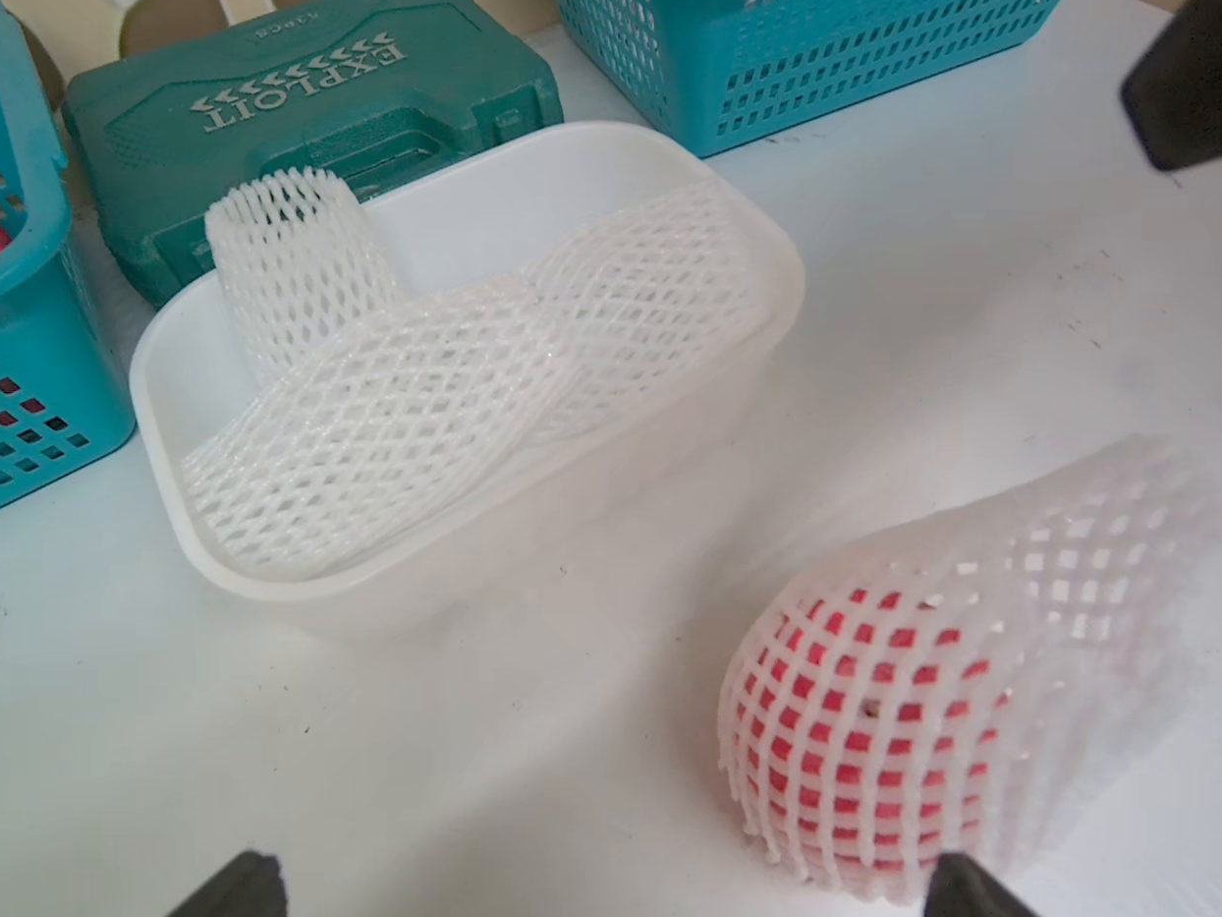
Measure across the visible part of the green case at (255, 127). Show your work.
Actual span: about 23.4 cm
Endpoints: (96, 200), (492, 19)
Apparent span = sqrt((492 - 96)^2 + (200 - 19)^2) = 435 px
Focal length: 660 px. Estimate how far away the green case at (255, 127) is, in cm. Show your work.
Distance = focal length * actual span / apparent span = 660 * 23.4 / 435 = 35.5 cm
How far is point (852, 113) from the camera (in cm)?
42.0
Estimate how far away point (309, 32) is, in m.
0.39
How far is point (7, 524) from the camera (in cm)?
28.9
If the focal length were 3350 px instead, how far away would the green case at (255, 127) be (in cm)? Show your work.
Distance = focal length * actual span / apparent span = 3350 * 23.4 / 435 = 180.2 cm
